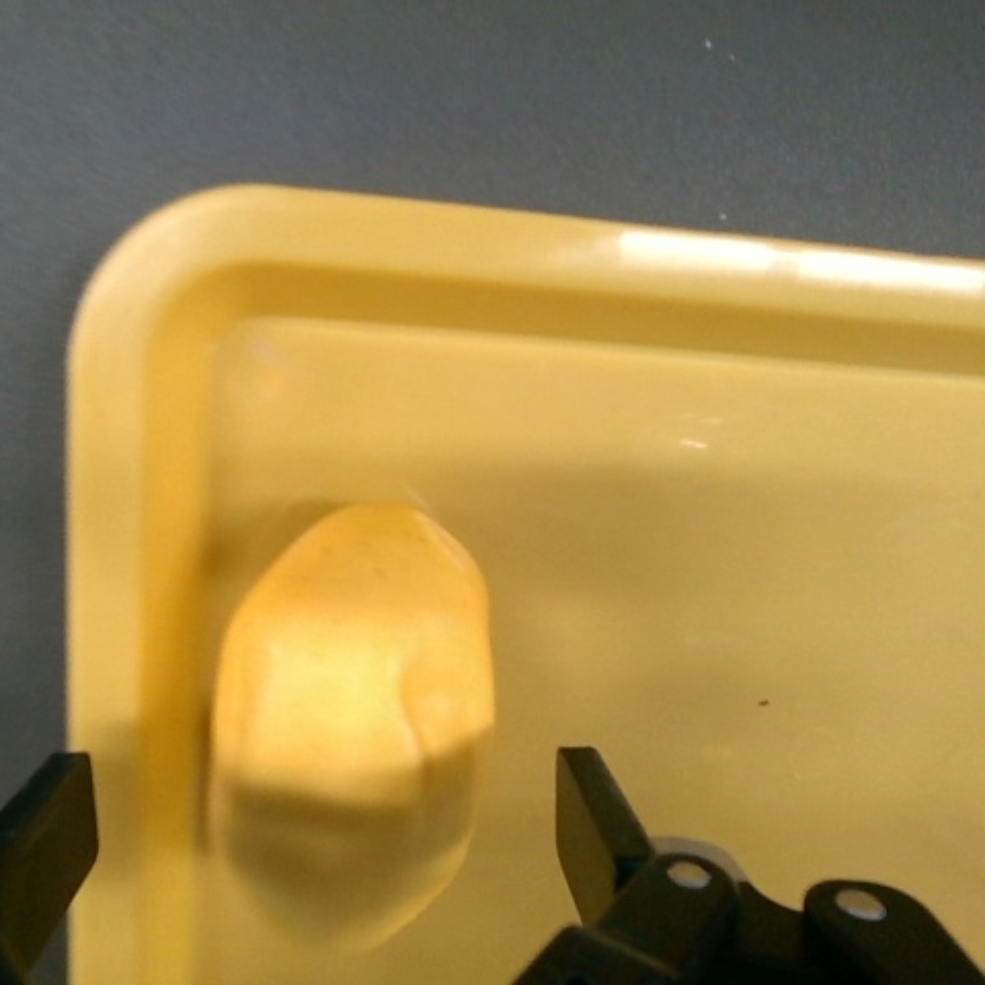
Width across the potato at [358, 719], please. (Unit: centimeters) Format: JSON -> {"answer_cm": 6.1}
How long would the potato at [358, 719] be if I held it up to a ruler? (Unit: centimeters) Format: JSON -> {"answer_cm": 9.6}
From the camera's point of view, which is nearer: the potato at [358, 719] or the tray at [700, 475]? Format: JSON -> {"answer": "potato"}
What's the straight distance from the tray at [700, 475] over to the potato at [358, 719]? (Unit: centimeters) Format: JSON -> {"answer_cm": 10.7}
